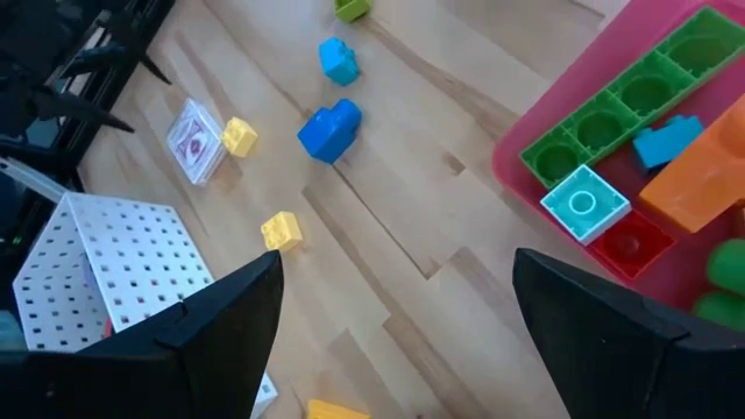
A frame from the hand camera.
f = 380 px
> is the lighter blue block @ (x=583, y=203) left or right of the orange block @ (x=696, y=187) in this picture?
left
> Based on the image, should the gripper go right or left to line up with the pink tray @ (x=671, y=281)?
right
> To place the long green block @ (x=704, y=44) at the orange block @ (x=696, y=187), would a person move it down or up in the picture?
down
> Which side of the image should the long green block @ (x=704, y=44) move toward to become horizontally centred?
left
> To get to the long green block @ (x=704, y=44), what vertical direction in the photo does the lighter blue block @ (x=583, y=203) need to move in?
up
